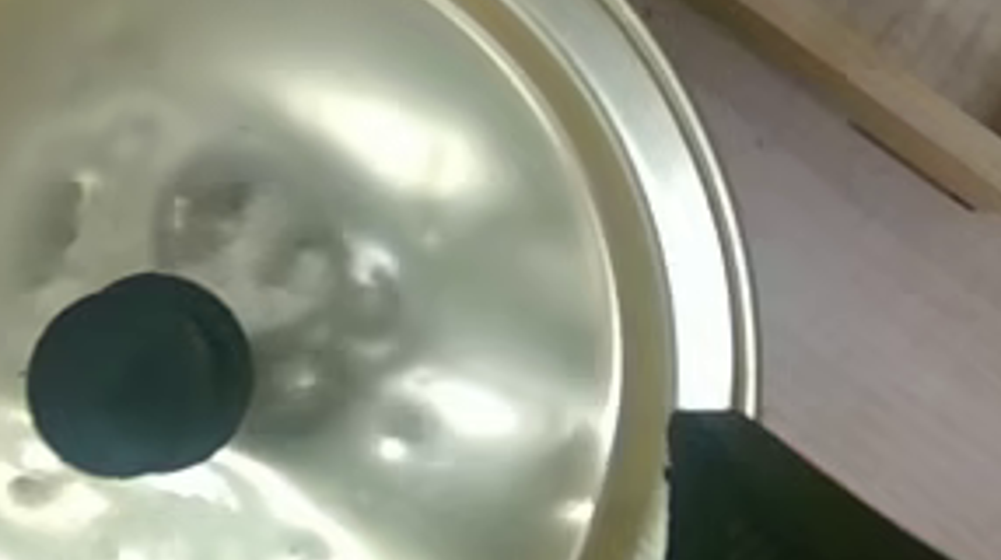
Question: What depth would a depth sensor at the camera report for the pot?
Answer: ~0.198 metres.

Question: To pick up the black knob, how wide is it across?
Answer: ~0.030 metres.

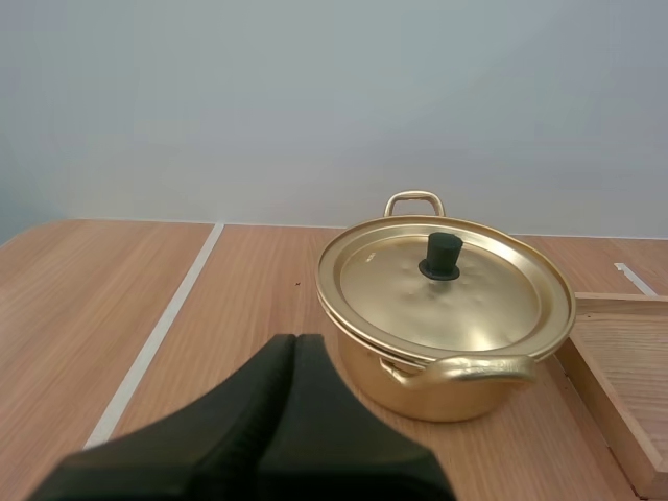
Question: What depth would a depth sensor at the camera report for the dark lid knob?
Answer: ~0.260 metres.

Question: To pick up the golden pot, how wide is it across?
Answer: ~0.155 metres.

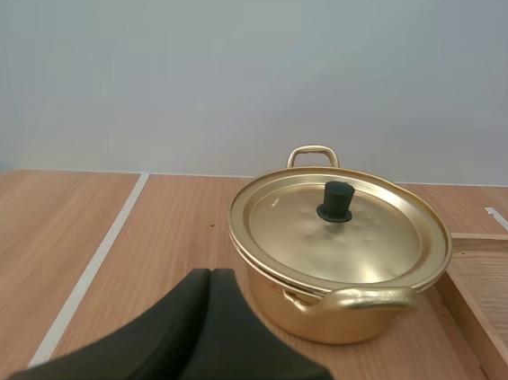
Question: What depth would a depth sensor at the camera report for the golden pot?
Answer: ~0.246 metres.

